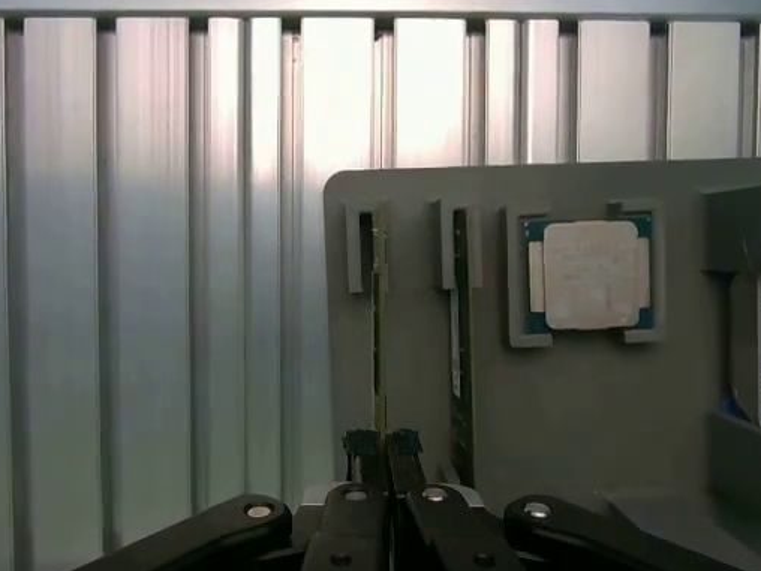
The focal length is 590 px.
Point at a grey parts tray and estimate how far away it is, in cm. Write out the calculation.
Location: (572, 414)
Opposite edges: (330, 341), (725, 328)
Apparent size = sqrt((725 - 330)^2 + (341 - 328)^2) = 395 px
Real size ≈ 16.7 cm
Distance from the camera = focal length * real size / apparent size = 590 * 16.7 / 395 = 24.9 cm
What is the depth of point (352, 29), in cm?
25.2
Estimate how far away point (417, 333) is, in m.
0.244
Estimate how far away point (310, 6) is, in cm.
25.1
